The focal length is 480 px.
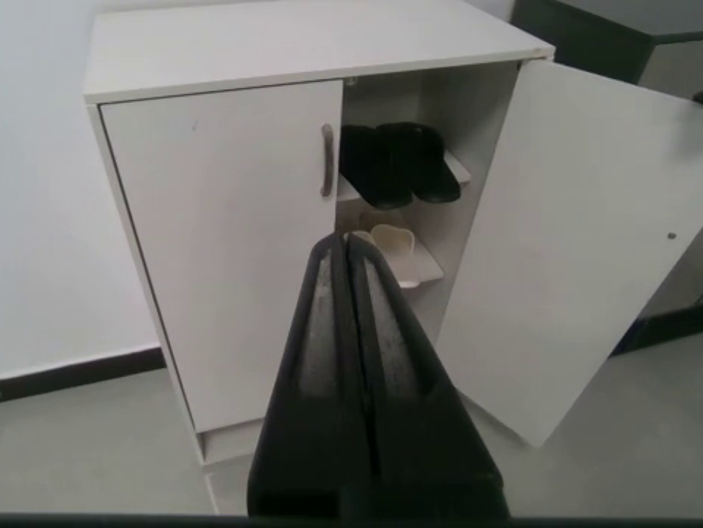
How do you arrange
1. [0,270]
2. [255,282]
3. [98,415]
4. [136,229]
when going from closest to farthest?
1. [136,229]
2. [255,282]
3. [0,270]
4. [98,415]

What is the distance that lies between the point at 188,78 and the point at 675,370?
1.25 metres

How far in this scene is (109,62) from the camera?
43.2 cm

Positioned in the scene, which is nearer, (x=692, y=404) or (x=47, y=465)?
(x=47, y=465)

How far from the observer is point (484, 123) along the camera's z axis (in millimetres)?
658

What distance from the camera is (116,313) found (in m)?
0.89

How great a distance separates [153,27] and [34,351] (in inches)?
27.36

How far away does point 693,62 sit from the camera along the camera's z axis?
2.052 feet

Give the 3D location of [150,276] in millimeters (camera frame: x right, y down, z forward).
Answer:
(-228, 14, 519)

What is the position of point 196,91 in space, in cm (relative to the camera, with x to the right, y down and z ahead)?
(-13.8, -15.3, 41.3)

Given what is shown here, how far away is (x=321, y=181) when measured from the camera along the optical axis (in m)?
0.53

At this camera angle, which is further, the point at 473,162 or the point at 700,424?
the point at 700,424

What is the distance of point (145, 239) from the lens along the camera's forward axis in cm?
48.8

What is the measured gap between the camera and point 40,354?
88.8 cm

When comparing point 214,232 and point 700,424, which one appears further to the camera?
point 700,424

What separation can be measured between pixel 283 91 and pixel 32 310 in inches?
26.94

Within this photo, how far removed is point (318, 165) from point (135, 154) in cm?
18.8

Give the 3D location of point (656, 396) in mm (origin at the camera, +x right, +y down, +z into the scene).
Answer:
(681, 298, 1125)

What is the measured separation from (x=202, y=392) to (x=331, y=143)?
1.420ft

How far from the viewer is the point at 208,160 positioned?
1.515 feet

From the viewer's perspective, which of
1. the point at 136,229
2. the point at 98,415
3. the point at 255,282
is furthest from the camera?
the point at 98,415

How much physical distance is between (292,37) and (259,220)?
200mm

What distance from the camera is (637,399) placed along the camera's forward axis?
1111 millimetres
